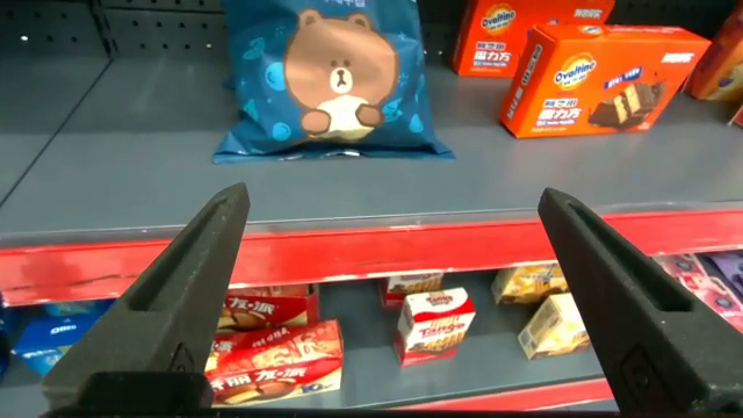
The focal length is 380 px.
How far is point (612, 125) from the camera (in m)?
0.427
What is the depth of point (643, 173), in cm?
38.3
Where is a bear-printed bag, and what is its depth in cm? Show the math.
Location: (326, 53)
Edge pixels: (234, 81), (424, 76)
Apparent size = √((424 − 234)² + (81 − 76)²) = 190 px
True size ≈ 15.8 cm
Distance = focal length × true size ÷ apparent size = 380 × 15.8 ÷ 190 = 31.6 cm
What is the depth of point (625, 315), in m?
0.083
